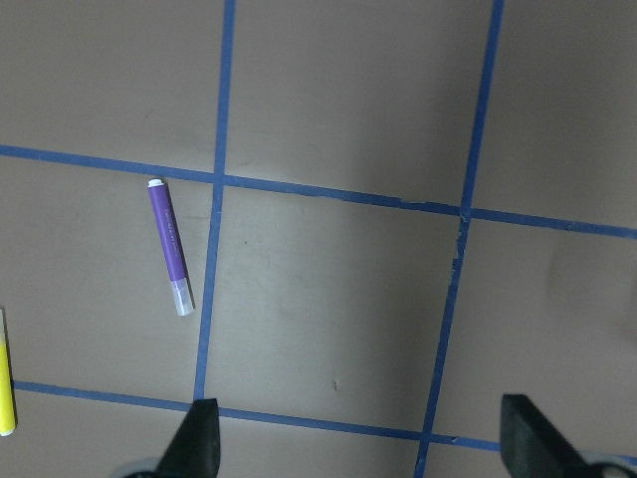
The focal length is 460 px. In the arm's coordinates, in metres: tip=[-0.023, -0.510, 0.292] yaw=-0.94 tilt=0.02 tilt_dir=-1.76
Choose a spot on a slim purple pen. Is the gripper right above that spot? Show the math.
Slim purple pen: pixel (157, 189)
Going straight down, the gripper lands at: (332, 260)
Error right in the image ≈ -0.163 m
Error up in the image ≈ 0.074 m
Image right, in the arm's axes = (cos(yaw), sin(yaw)) = (cos(-0.94), sin(-0.94)) = (0.590, -0.808)
Image up, in the arm's axes = (-sin(yaw), cos(yaw)) = (0.808, 0.590)
Move = error right * image right + error up * image up = -0.163 * (0.590, -0.808) + 0.074 * (0.808, 0.590) = (-0.036, 0.175) m
Goal = tip + move = (-0.023, -0.510) + (-0.036, 0.175) = (-0.059, -0.335) m
Distance to move = sqrt((-0.036)^2 + 0.175^2) = 0.179 m
Lined up (within 0.02 m)? 0.179 >= 0.02, so no
